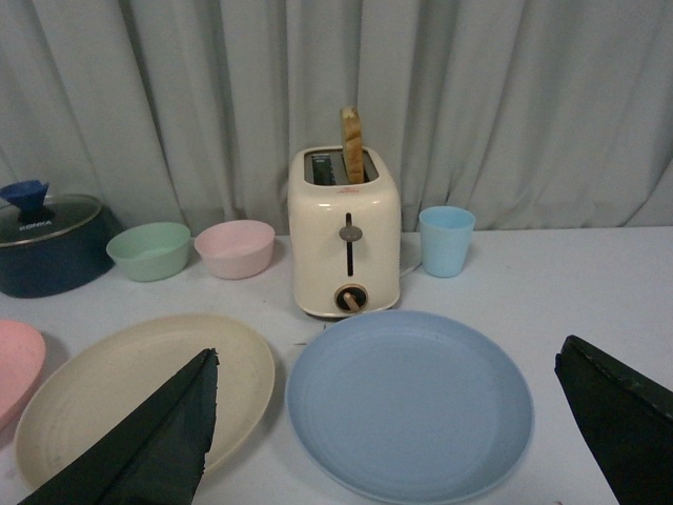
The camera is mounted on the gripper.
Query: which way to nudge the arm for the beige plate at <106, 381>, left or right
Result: Left.
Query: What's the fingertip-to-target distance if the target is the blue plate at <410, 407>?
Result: About 32.7 centimetres.
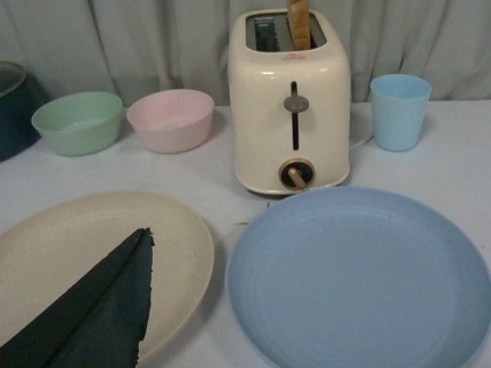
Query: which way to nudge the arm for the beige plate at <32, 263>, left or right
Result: Left.
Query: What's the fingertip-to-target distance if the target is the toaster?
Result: About 35.8 centimetres.
